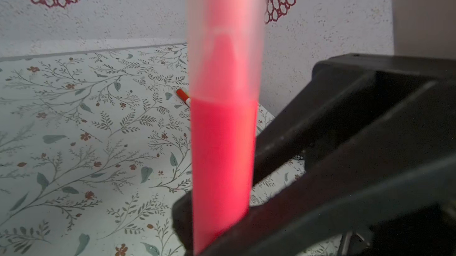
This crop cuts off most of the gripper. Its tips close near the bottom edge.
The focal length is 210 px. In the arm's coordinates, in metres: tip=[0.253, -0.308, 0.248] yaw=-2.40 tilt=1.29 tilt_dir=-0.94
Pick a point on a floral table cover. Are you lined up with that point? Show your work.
Floral table cover: pixel (65, 133)
Going straight down, the gripper lands at: (219, 255)
Gap right in the picture ≈ -0.193 m
Gap up in the picture ≈ 0.235 m
Picture right, in the arm's axes = (cos(yaw), sin(yaw)) = (cos(-2.40), sin(-2.40)) = (-0.737, -0.675)
Picture up, in the arm's axes = (-sin(yaw), cos(yaw)) = (0.675, -0.737)
Move = gap right × picture right + gap up × picture up = -0.193 × (-0.737, -0.675) + 0.235 × (0.675, -0.737) = (0.301, -0.043) m
New position = tip + move = (0.253, -0.308) + (0.301, -0.043) = (0.554, -0.351) m
Length of the move = √(0.301² + (-0.043)²) = 0.304 m
Lined up (within 0.02 m)? 0.304 ≥ 0.02, so no
